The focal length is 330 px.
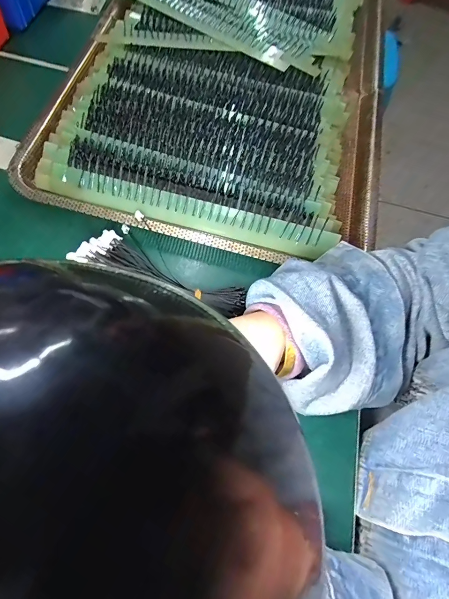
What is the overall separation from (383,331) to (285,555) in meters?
0.169

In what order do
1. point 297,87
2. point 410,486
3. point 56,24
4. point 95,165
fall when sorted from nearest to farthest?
point 410,486, point 95,165, point 297,87, point 56,24

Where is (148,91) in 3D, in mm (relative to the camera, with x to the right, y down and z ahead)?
(-87, -239, 366)

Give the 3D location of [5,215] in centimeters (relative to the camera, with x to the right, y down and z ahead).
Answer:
(-21.9, -8.4, 31.3)

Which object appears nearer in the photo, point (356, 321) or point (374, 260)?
point (356, 321)

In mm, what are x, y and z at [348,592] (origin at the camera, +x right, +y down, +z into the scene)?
(70, 167, 203)

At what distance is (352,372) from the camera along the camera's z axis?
25.7 centimetres

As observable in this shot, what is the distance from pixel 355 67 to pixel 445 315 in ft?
1.231

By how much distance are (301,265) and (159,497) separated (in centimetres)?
18.4

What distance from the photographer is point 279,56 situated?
1.340 ft

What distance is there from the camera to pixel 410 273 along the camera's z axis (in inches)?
11.60

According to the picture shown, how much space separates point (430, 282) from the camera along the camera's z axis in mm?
279

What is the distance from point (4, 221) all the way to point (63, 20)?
358 mm

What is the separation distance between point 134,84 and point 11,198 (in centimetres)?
19.1

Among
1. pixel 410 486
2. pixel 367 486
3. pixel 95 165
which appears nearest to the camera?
pixel 410 486

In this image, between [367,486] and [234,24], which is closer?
[367,486]

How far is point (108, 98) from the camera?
35.7 centimetres

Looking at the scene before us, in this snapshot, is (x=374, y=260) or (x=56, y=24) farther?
(x=56, y=24)

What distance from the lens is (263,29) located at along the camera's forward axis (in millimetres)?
429

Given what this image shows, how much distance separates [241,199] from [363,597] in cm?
30.9

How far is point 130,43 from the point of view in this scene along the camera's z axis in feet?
1.287

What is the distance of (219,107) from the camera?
0.372 metres

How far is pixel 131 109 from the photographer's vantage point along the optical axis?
35.6 cm
